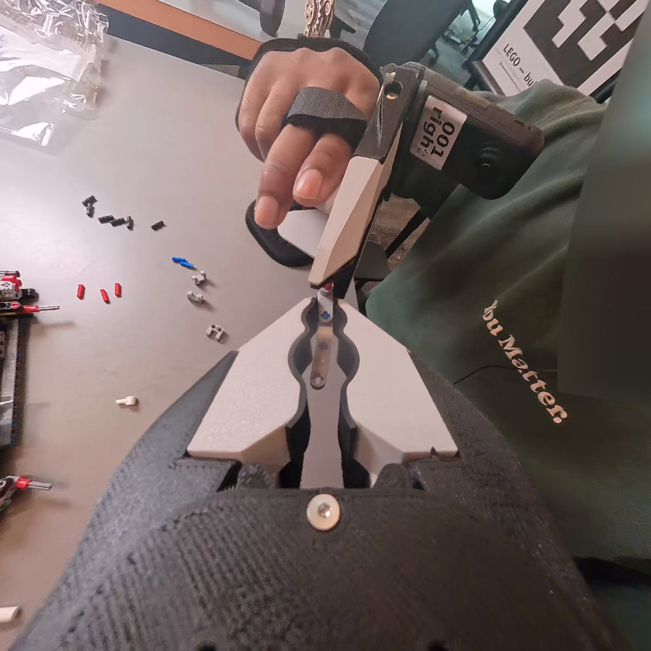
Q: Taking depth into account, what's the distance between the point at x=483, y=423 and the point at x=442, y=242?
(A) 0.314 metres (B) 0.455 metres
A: A
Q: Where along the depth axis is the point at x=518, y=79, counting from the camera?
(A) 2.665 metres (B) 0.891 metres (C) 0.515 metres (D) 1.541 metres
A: C
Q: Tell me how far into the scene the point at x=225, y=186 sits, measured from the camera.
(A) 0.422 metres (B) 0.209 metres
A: A
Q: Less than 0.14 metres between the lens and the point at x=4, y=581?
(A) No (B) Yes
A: A
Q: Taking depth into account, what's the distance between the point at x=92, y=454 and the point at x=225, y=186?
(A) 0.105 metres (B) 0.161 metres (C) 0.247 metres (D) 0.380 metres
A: D
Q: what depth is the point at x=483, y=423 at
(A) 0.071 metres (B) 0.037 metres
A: A
